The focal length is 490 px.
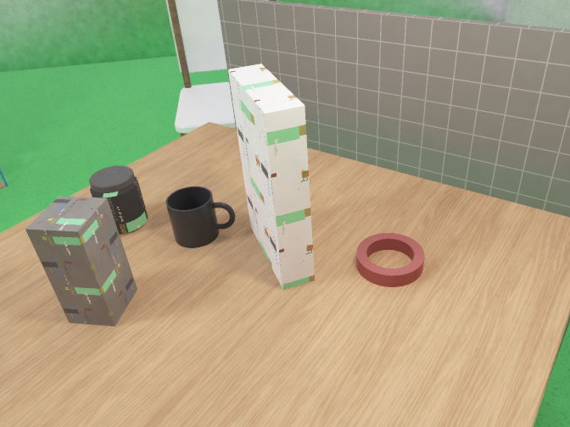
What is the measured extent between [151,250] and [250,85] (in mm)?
365

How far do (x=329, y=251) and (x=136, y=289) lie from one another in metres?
0.319

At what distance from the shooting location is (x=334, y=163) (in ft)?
3.583

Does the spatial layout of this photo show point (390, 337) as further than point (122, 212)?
No

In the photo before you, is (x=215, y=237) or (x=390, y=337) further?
(x=215, y=237)

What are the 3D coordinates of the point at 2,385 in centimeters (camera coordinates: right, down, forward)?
(-37.0, 22.6, 66.9)

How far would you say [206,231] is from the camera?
87.1 centimetres

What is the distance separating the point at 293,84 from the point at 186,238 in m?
0.553

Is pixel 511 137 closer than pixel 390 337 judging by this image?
No

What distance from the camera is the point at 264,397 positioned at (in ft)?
2.022

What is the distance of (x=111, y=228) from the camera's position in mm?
717

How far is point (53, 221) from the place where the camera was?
0.662 meters

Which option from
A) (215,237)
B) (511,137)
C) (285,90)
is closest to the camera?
(285,90)

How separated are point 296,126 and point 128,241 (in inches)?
17.36

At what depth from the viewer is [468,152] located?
1.040 m

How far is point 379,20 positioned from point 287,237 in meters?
0.560

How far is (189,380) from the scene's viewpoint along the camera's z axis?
25.49 inches

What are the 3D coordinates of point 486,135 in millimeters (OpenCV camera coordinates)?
(415, -162, 997)

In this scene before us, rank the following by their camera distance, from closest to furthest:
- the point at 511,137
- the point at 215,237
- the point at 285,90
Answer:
the point at 285,90, the point at 215,237, the point at 511,137

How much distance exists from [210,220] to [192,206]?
7.1 cm

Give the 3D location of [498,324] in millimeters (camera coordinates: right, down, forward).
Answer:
(300, 155, 679)

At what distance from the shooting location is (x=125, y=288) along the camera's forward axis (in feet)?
2.507

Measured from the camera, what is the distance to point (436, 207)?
92.3 cm
